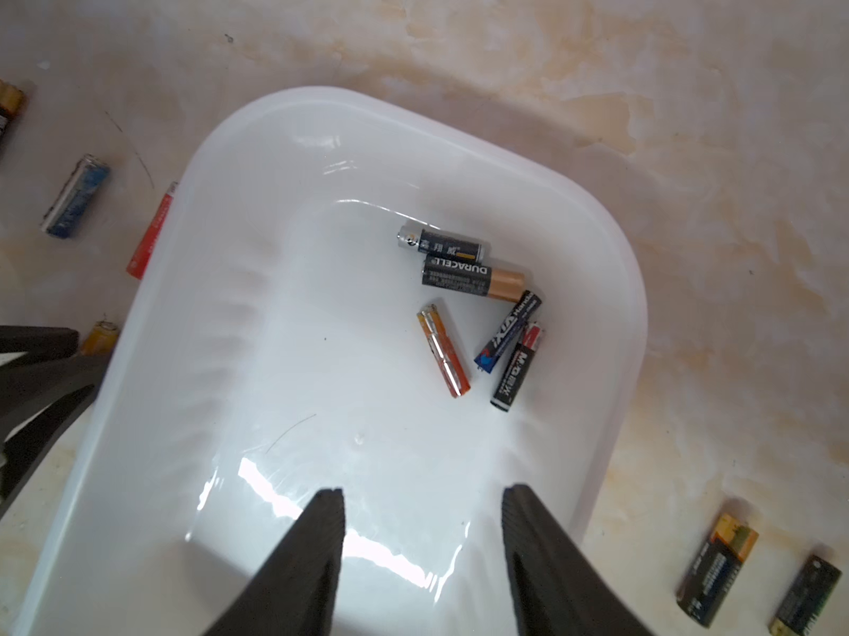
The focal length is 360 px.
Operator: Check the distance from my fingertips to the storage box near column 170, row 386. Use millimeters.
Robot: Approx. 108 mm
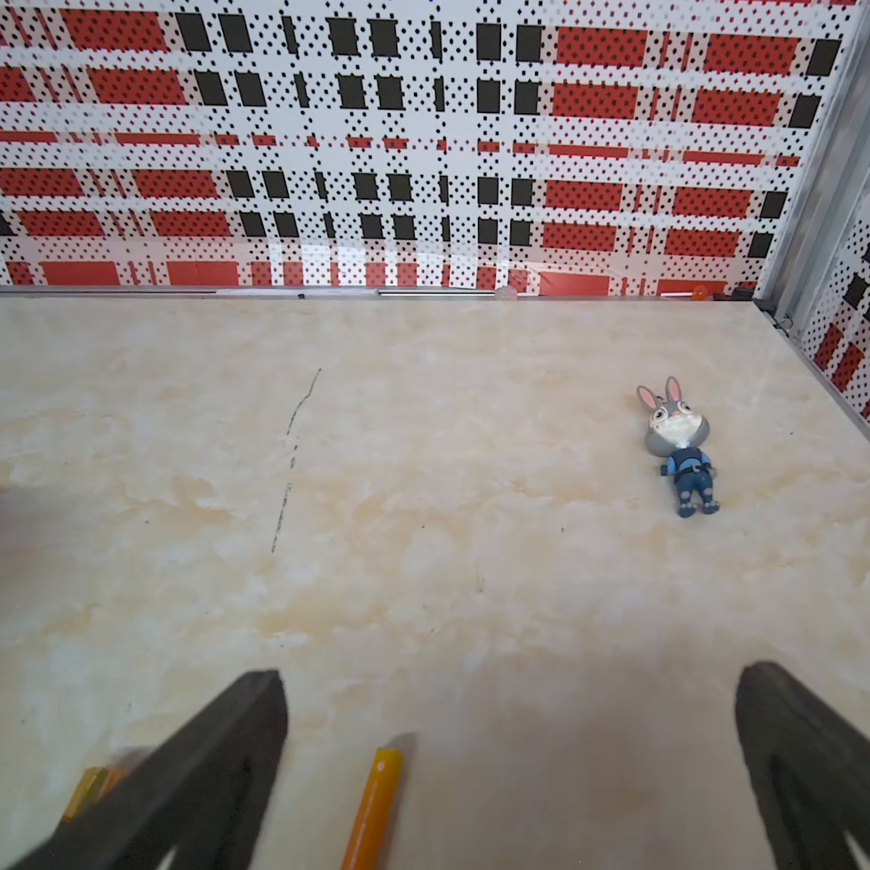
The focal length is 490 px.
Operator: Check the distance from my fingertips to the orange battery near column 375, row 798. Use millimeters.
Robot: Approx. 100 mm
